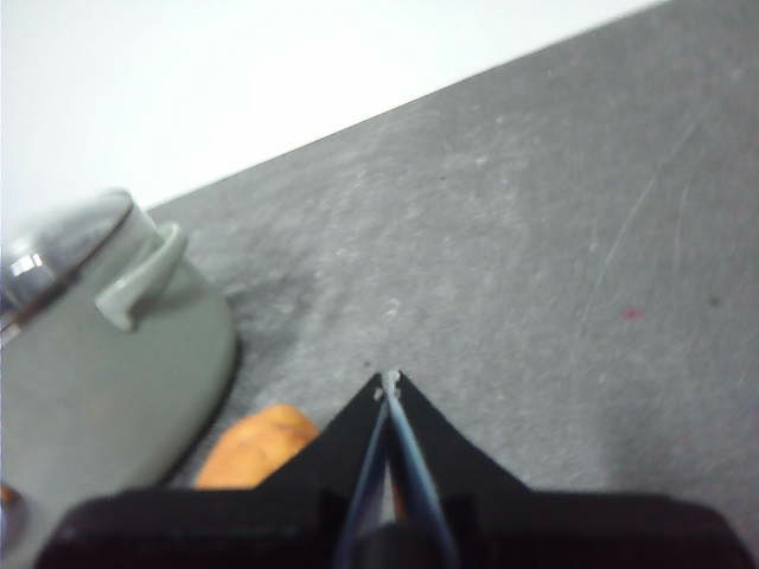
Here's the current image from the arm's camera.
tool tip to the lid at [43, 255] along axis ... 11.5 inches
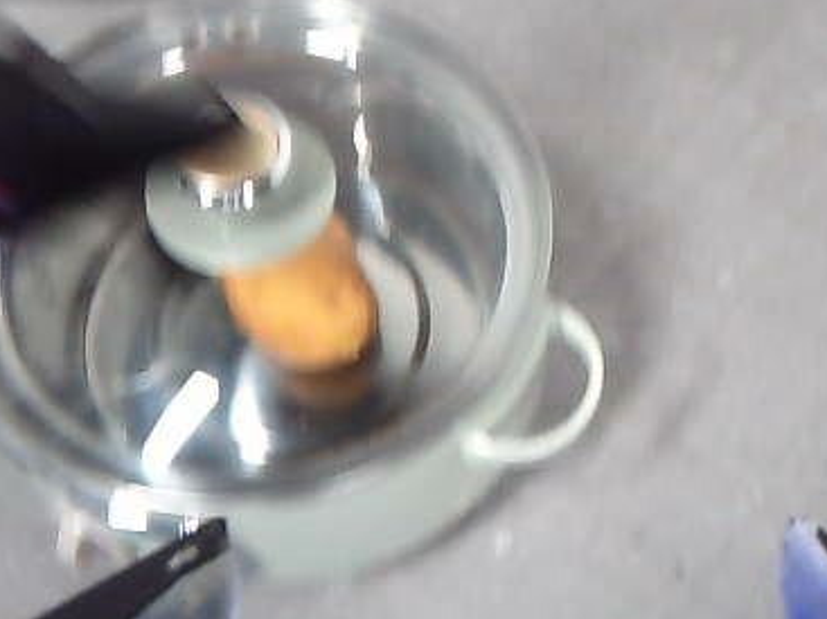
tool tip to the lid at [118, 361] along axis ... 13.4 inches
